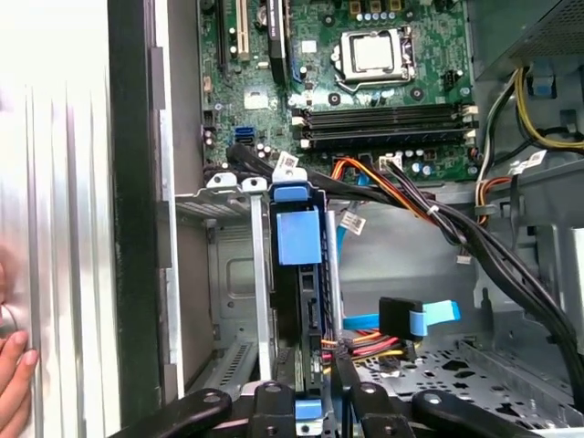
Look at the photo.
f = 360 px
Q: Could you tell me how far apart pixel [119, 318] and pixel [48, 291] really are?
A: 23.5 cm
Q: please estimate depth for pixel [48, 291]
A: 33.9 cm
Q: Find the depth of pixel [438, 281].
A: 33.1 cm
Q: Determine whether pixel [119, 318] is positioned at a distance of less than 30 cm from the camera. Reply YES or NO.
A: YES
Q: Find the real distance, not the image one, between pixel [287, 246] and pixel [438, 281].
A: 20.9 cm
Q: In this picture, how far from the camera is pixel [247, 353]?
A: 28.4 cm
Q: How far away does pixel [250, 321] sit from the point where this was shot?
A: 32.7 cm
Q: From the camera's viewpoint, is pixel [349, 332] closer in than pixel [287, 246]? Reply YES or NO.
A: NO
